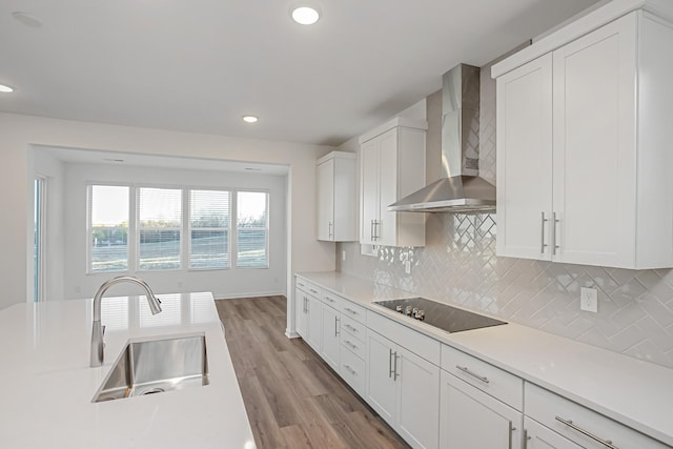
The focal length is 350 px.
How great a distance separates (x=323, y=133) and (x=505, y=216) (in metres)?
2.76

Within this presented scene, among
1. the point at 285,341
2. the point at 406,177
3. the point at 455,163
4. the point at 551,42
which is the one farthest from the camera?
the point at 285,341

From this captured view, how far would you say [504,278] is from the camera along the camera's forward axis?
2.30m

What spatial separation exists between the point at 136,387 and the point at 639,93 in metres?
2.60

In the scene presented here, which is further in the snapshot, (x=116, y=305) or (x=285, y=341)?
(x=285, y=341)

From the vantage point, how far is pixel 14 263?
3.48 m

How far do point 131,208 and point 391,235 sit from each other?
18.3 feet

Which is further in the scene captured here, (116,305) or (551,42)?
(116,305)

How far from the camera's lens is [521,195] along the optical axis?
185cm

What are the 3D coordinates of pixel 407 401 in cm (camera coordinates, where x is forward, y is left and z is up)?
(227, -46, -115)

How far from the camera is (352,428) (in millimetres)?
2557

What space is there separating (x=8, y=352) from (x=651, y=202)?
2.88m

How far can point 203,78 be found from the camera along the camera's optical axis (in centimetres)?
271

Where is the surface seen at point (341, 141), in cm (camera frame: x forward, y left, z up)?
(468, -6, 111)

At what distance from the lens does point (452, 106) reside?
2.56 meters

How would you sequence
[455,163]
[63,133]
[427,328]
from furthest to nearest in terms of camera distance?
1. [63,133]
2. [455,163]
3. [427,328]

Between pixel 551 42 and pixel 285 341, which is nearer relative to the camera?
pixel 551 42

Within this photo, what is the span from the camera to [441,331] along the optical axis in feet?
6.56

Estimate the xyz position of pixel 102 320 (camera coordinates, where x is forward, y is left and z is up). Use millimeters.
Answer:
(2178, 1460, -597)

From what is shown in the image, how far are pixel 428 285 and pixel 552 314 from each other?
3.80 ft

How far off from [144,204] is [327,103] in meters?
5.01

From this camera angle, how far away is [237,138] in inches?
173

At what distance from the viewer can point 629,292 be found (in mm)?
1641
